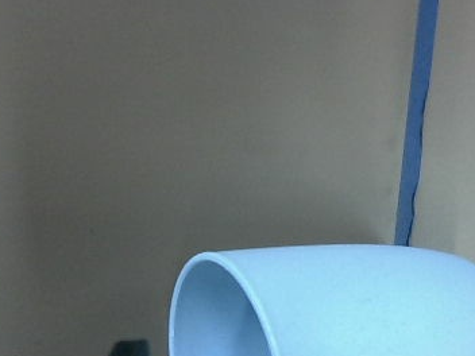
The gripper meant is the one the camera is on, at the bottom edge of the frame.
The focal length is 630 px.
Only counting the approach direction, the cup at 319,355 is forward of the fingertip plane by 1 cm.
